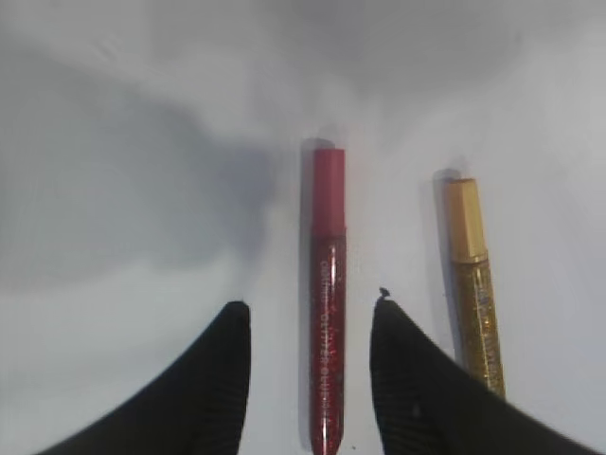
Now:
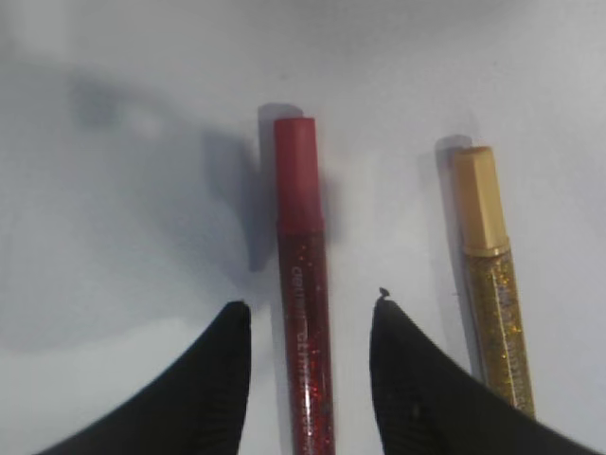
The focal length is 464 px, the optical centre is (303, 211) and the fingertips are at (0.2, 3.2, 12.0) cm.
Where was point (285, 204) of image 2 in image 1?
[319, 214]
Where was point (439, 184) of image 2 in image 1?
[435, 205]
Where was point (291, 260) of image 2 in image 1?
[320, 256]
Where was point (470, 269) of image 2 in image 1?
[456, 273]
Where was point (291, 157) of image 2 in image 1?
[326, 178]
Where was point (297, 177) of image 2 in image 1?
[330, 193]
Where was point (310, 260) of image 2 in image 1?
[334, 256]
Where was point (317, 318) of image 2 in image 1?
[337, 303]
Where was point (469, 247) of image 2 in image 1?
[455, 256]
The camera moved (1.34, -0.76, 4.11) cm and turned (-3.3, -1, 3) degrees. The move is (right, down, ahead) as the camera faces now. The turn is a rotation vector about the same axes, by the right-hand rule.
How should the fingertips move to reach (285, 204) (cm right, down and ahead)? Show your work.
In image 1: (319, 214)
Lens distortion: small
Corrected for the turn = (319, 214) rotated by (3.3, 1, -3) degrees = (327, 186)
Shift in x = 327 - 285 = 42 px
Pixels from centre = 327 - 303 = 24 px
Depth = (focal length * move right - pixels from centre * move ahead) / shift = (464 * 1.34 - 24 * 4.11) / 42 = (621.76 - 98.64) / 42 = 523.12 / 42 = 12.5 cm
Right of the camera = (x - centre x) * depth / focal length = (285 - 303) * 12.5 / 464 = -0.5 cm
Down from the camera = (y - centre y) * depth / focal length = (204 - 211) * 12.5 / 464 = -0.2 cm
From the fingertips = (right, down, depth) - fingertips = (-0.5, -0.2, 12.5) - (0.2, 3.2, 12.0) = (-0.7, -3.4, 0.5) cm
Between the fingers? no
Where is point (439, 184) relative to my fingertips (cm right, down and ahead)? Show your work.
In image 1: (435, 205)
Lens distortion: small
Corrected for the turn = (435, 205) rotated by (3.3, 1, -3) degrees = (443, 171)
Shift in y = 171 - 184 = -13 px
Pixels from centre = 171 - 211 = -40 px
Depth = (focal length * move down - pixels from centre * move ahead) / shift = (464 * (-0.76) - (-40) * 4.11) / (-13) = (-352.64 - (-164.4)) / (-13) = -188.24 / (-13) = 14.5 cm
Right of the camera = (x - centre x) * depth / focal length = (439 - 303) * 14.5 / 464 = 4.2 cm
Down from the camera = (y - centre y) * depth / focal length = (184 - 211) * 14.5 / 464 = -0.8 cm
From the fingertips = (right, down, depth) - fingertips = (4.2, -0.8, 14.5) - (0.2, 3.2, 12.0) = (4.0, -4.0, 2.5) cm
Between the fingers? no
